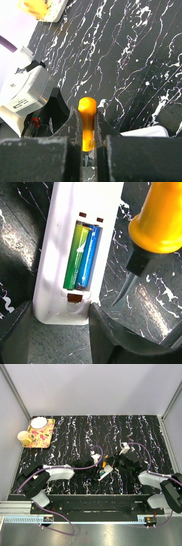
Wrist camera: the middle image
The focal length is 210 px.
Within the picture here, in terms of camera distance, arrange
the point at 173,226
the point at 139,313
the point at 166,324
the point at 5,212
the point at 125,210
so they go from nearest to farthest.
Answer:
1. the point at 173,226
2. the point at 5,212
3. the point at 125,210
4. the point at 139,313
5. the point at 166,324

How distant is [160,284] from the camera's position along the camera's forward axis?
209 millimetres

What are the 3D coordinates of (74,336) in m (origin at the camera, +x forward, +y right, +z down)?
(0.171, -0.014, 0.054)

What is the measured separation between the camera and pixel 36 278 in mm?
146

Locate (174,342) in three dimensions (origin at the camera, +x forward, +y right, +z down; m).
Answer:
(0.246, 0.095, 0.080)

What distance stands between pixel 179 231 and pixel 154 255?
0.011 m

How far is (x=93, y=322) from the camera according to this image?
12.4cm

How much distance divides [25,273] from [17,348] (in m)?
0.062

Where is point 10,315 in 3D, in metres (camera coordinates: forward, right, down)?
(0.107, -0.044, 0.023)

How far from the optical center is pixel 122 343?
78 mm

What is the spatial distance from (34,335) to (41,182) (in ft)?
0.368

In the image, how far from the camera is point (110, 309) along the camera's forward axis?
18.4 centimetres

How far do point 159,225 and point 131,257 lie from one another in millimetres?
19

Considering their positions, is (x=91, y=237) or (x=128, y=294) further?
(x=128, y=294)

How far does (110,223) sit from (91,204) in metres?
0.019

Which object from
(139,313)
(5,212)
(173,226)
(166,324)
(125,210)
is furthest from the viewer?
(166,324)

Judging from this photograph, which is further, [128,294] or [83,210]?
[128,294]

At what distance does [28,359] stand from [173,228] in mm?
140

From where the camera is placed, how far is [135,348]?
7.1 cm

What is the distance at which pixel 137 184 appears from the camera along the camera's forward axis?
6.94 inches

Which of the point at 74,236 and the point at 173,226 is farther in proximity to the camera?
the point at 74,236

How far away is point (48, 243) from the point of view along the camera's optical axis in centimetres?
13.2

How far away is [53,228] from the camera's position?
0.430 ft
